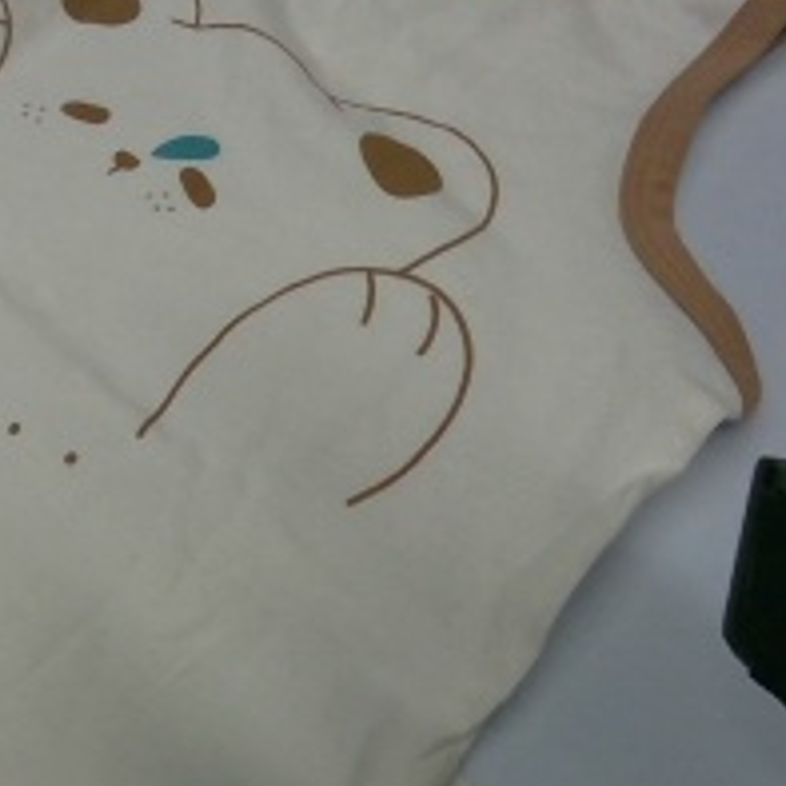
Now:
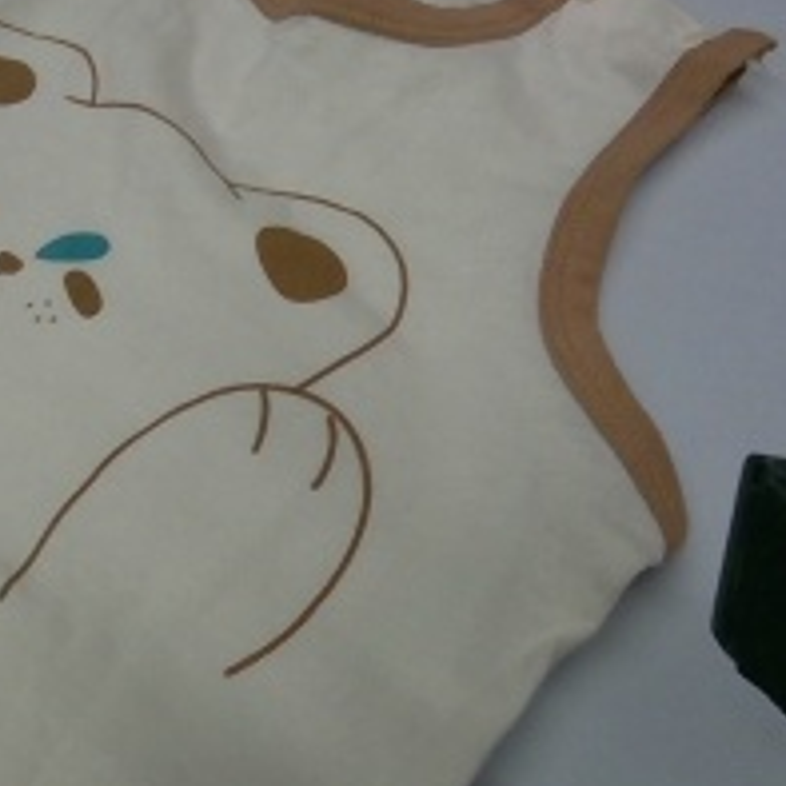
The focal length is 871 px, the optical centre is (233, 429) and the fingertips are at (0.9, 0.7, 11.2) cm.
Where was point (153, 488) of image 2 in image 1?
[272, 351]
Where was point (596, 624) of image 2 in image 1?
[683, 464]
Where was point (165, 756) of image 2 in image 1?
[294, 568]
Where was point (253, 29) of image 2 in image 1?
out of view
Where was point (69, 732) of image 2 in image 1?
[208, 546]
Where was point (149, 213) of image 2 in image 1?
[256, 121]
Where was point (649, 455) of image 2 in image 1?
[726, 330]
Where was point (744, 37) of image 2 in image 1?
out of view
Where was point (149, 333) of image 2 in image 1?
[261, 222]
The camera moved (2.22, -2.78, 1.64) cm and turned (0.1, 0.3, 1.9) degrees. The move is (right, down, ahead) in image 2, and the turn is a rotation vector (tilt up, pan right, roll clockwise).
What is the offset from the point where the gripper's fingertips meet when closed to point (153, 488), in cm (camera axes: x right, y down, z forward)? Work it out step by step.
In image 1: (272, 351)
Lens distortion: small
With the camera's turn undone = (272, 351) rotated by (-0.1, -0.3, -1.9) degrees = (265, 351)
Shift in y = 351 - 488 = -137 px
Pixels from centre = 351 - 429 = -78 px
Depth = (focal length * move down - pixels from centre * move ahead) / shift = (871 * (-2.78) - (-78) * 1.64) / (-137) = (-2421.38 - (-127.92)) / (-137) = -2293.46 / (-137) = 16.7 cm
Right of the camera = (x - centre x) * depth / focal length = (153 - 233) * 16.7 / 871 = -1.5 cm
Down from the camera = (y - centre y) * depth / focal length = (488 - 429) * 16.7 / 871 = 1.1 cm
Offset = (right, down, depth) - fingertips = (-1.5, 1.1, 16.7) - (0.9, 0.7, 11.2) = (-2.4, 0.4, 5.5) cm
Is that point where the fingertips would close? no
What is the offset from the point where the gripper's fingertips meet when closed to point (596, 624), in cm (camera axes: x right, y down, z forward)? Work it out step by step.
In image 1: (683, 464)
Lens distortion: small
With the camera's turn undone = (683, 464) rotated by (-0.1, -0.3, -1.9) degrees = (678, 451)
Shift in y = 451 - 624 = -173 px
Pixels from centre = 451 - 429 = 22 px
Depth = (focal length * move down - pixels from centre * move ahead) / shift = (871 * (-2.78) - 22 * 1.64) / (-173) = (-2421.38 - 36.08) / (-173) = -2457.46 / (-173) = 14.2 cm
Right of the camera = (x - centre x) * depth / focal length = (596 - 233) * 14.2 / 871 = 5.9 cm
Down from the camera = (y - centre y) * depth / focal length = (624 - 429) * 14.2 / 871 = 3.2 cm
Offset = (right, down, depth) - fingertips = (5.9, 3.2, 14.2) - (0.9, 0.7, 11.2) = (5.0, 2.5, 3.0) cm
Is that point where the fingertips would close? no
